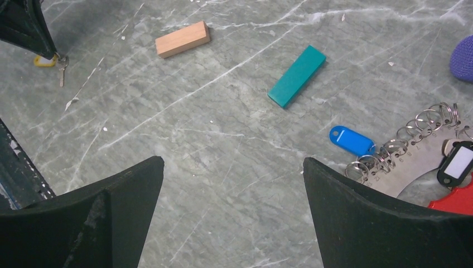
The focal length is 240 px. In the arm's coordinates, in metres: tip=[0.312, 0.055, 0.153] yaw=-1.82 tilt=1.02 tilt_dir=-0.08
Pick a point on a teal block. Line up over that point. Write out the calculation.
Teal block: pixel (309, 61)
Where the gripper would land: (269, 163)
Offset right in the picture ≈ 0.051 m
Offset up in the picture ≈ 0.116 m
Picture right, in the arm's axes = (cos(yaw), sin(yaw)) = (cos(-1.82), sin(-1.82)) = (-0.247, -0.969)
Picture up, in the arm's axes = (-sin(yaw), cos(yaw)) = (0.969, -0.247)
Move = offset right × picture right + offset up × picture up = 0.051 × (-0.247, -0.969) + 0.116 × (0.969, -0.247) = (0.100, -0.078) m
Goal = tip + move = (0.312, 0.055) + (0.100, -0.078) = (0.412, -0.023) m
Distance to move = √(0.100² + (-0.078)²) = 0.127 m
Lined up already (within 0.02 m)? 0.127 ≥ 0.02, so no
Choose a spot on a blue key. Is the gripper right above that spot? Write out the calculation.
Blue key: pixel (348, 139)
Where the gripper would land: (269, 163)
Offset right in the picture ≈ 0.089 m
Offset up in the picture ≈ 0.026 m
Picture right, in the arm's axes = (cos(yaw), sin(yaw)) = (cos(-1.82), sin(-1.82)) = (-0.247, -0.969)
Picture up, in the arm's axes = (-sin(yaw), cos(yaw)) = (0.969, -0.247)
Move = offset right × picture right + offset up × picture up = 0.089 × (-0.247, -0.969) + 0.026 × (0.969, -0.247) = (0.003, -0.093) m
Goal = tip + move = (0.312, 0.055) + (0.003, -0.093) = (0.315, -0.038) m
Distance to move = √(0.003² + (-0.093)²) = 0.093 m
Lined up (within 0.02 m)? 0.093 ≥ 0.02, so no
